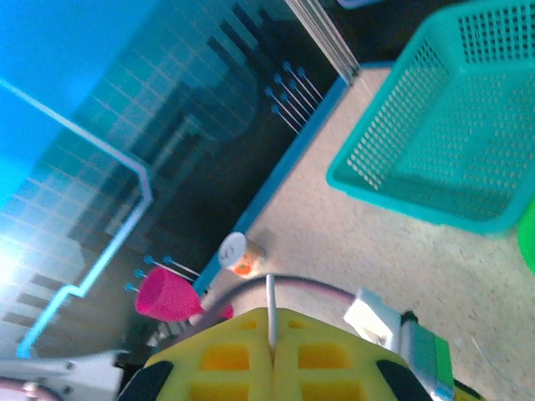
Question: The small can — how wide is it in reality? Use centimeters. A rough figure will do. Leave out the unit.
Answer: 9

